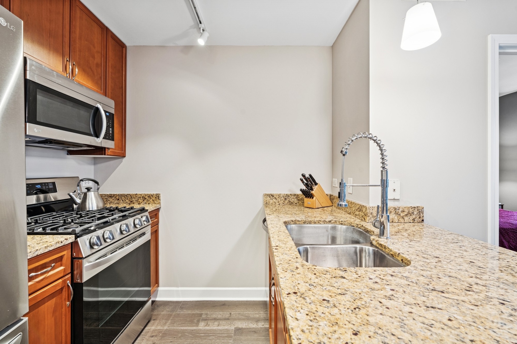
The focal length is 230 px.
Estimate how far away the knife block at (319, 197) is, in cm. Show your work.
Edges: (304, 203), (332, 203)
True size ≈ 25.6 cm
Apparent size = 332 - 304 = 28 px
Depth = focal length * true size / apparent size = 230 * 25.6 / 28 = 210.3 cm
